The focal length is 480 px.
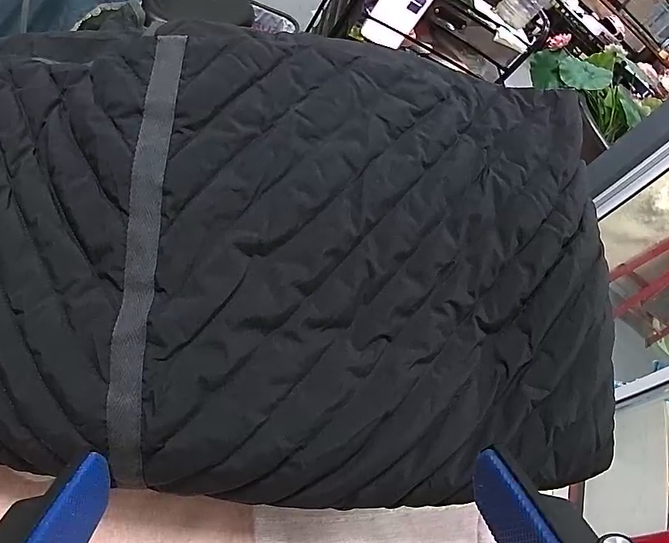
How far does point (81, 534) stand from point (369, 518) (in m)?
0.300

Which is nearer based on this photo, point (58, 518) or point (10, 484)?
point (58, 518)

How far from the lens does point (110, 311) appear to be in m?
0.198

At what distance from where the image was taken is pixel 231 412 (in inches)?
7.85

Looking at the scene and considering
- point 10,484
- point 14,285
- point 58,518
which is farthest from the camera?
point 10,484

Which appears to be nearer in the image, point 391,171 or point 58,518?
point 58,518

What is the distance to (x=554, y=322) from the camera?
235mm

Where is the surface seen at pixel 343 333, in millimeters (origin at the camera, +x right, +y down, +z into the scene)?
(4, 28, 217)

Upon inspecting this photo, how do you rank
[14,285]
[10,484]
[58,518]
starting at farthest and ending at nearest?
1. [10,484]
2. [14,285]
3. [58,518]

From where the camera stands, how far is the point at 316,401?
209 mm

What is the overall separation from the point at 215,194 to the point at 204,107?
4.7 cm

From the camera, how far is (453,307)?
0.233m

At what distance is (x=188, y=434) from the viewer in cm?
19.4

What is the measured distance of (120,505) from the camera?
283mm

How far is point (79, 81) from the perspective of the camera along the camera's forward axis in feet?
0.749

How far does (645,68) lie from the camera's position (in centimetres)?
241.4

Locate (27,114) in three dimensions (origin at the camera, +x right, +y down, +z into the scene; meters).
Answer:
(-0.171, -0.095, 0.218)

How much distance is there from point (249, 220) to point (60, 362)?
0.362ft

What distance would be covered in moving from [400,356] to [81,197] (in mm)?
175

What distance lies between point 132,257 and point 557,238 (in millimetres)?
219

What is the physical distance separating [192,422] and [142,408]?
23mm

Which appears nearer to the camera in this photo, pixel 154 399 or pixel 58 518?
pixel 58 518

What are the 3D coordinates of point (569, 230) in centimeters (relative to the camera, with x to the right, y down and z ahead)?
(13.2, -2.5, 24.2)
